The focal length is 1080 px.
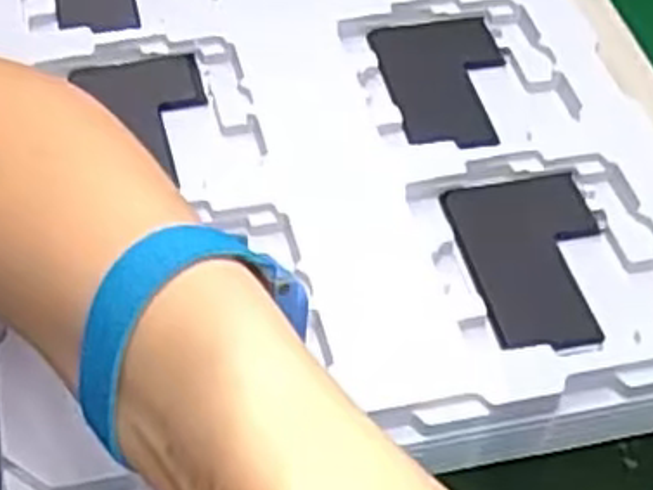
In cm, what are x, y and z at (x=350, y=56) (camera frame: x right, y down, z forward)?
(1.1, -8.4, 48.0)

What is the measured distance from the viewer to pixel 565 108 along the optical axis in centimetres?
48.0

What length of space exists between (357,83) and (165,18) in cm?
9.8

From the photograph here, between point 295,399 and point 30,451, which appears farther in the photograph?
point 30,451

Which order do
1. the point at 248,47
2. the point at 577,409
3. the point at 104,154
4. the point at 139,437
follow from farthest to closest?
the point at 248,47 → the point at 577,409 → the point at 104,154 → the point at 139,437

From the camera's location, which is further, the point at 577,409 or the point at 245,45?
the point at 245,45

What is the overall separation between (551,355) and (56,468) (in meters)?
0.175

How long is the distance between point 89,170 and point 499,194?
0.673 ft

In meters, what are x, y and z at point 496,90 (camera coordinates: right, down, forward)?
(0.075, -0.069, 0.485)

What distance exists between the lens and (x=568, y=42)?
0.490 metres

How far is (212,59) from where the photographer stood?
1.582 feet

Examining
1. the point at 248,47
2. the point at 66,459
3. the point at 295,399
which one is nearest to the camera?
the point at 295,399

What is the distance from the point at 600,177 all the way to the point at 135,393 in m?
0.262

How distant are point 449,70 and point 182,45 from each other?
0.393 ft

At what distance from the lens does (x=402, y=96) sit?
0.471 meters

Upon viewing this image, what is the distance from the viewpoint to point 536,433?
404mm

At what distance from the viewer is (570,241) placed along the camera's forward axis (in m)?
0.436

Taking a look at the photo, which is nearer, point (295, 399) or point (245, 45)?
point (295, 399)

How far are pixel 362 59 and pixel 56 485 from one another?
0.758ft

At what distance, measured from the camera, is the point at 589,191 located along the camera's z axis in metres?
0.454

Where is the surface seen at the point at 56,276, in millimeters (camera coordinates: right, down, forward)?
(-72, 8, 285)

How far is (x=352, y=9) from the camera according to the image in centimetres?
50.2

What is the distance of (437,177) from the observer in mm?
444
